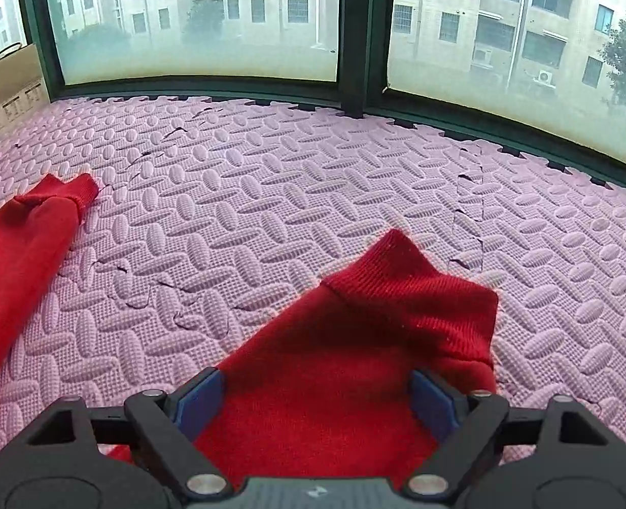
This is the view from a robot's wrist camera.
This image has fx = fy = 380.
The point at x=358, y=74 and the point at x=118, y=96: which is further from the camera? That would be the point at x=118, y=96.
What is the distance between the point at x=414, y=156 and the trouser cuff near x=410, y=286, measured point to point? I'd say 195 millimeters.
The trouser cuff near x=410, y=286 nearer to the lens than the point at x=45, y=289? Yes.
Depth to the point at x=74, y=332, please. 184 millimeters, roughly.
Check: the point at x=208, y=181 nearer than 200 millimeters to camera? No.
The point at x=414, y=156 is how far from the camera? 323 millimeters, roughly.
Compute the depth of the point at x=298, y=105 in camera coordinates. 415 millimeters or so.
